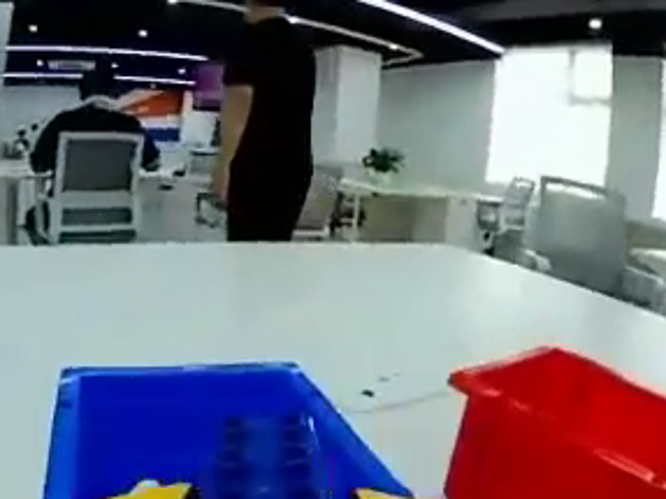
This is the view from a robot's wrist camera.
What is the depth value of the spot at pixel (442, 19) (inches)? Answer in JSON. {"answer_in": 176.7}
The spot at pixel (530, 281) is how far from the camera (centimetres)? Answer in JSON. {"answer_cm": 90.6}
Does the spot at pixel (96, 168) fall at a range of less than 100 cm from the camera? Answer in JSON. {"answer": false}
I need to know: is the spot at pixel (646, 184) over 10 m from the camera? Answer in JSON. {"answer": false}
